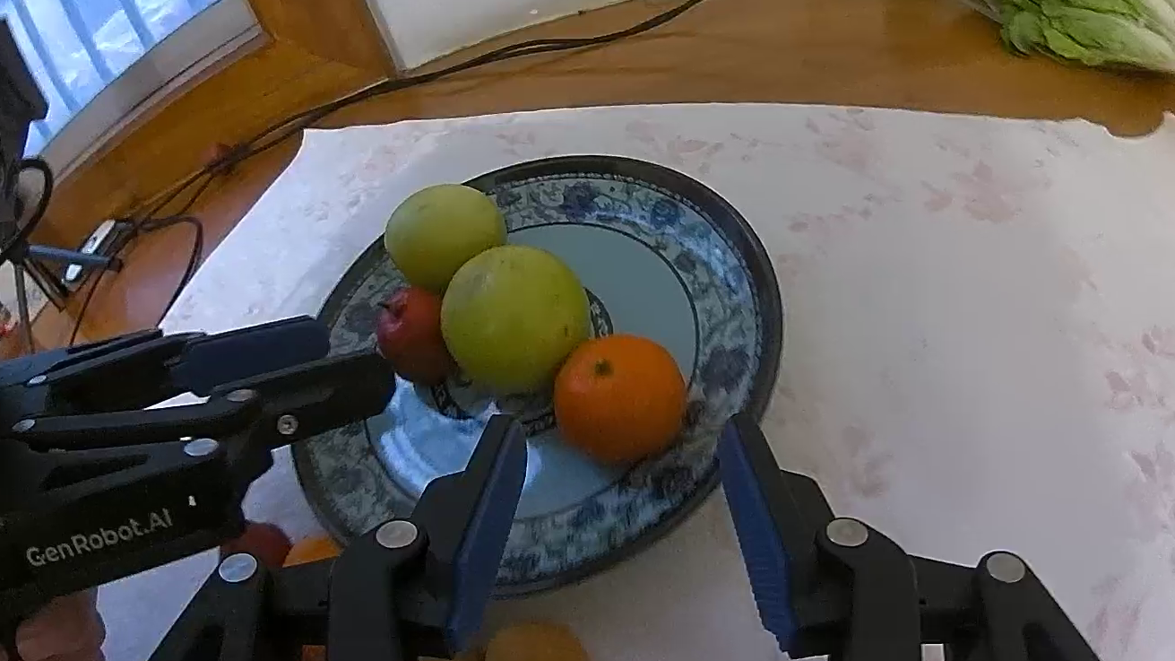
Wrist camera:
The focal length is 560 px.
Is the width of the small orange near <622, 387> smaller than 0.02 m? No.
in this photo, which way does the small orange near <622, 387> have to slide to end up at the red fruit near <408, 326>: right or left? Left.
